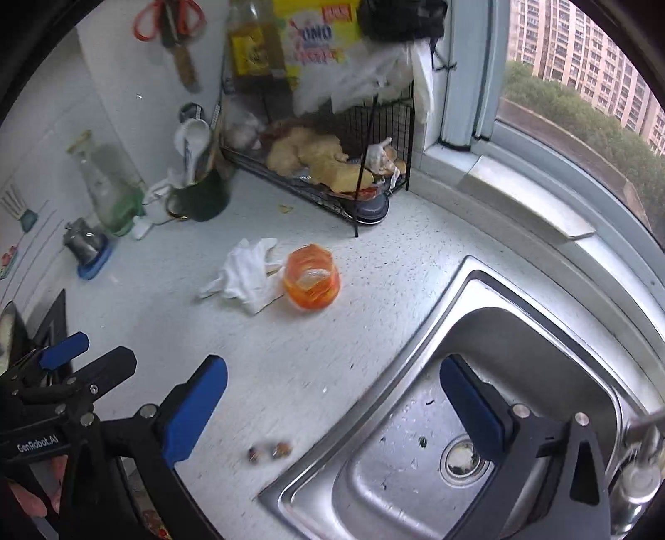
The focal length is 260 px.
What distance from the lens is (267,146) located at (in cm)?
39.1

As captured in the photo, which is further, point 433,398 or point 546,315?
point 433,398

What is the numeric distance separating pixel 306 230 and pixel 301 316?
136 mm

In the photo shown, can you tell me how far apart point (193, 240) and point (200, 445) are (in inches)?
12.53

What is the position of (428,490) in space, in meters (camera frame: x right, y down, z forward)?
(0.162, 0.357, 0.304)

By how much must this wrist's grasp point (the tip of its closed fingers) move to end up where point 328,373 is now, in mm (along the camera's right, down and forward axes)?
(-7, 57, 123)

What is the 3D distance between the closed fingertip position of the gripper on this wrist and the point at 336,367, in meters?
0.136

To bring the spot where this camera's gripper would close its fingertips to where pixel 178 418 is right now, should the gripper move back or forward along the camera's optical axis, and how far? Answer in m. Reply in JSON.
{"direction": "back", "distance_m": 0.065}

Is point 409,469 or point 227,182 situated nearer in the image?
point 409,469

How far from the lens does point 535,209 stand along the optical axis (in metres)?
0.255

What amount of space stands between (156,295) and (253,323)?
18.8 centimetres

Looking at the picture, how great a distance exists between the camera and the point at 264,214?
1.280 ft

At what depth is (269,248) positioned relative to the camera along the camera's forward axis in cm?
34.0

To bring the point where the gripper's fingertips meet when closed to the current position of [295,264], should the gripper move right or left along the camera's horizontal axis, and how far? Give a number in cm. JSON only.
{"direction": "left", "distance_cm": 4.3}

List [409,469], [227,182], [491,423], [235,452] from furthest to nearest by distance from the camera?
[227,182]
[409,469]
[235,452]
[491,423]

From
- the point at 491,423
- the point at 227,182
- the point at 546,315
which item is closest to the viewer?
the point at 491,423

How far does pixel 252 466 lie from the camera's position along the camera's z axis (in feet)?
0.663

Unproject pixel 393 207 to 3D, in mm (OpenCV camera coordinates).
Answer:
(92, -118, 374)

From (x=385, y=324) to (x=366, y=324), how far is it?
21 mm

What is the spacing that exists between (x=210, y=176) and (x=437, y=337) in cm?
40.6

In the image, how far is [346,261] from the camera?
12.85 inches

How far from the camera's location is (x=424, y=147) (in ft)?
1.077

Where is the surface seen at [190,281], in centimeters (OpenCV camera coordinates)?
(-21.4, -0.3, 33.3)

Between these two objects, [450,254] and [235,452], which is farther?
[450,254]

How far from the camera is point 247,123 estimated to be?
40.8cm

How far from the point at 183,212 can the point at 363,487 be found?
1.891 feet

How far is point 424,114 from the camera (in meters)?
0.222
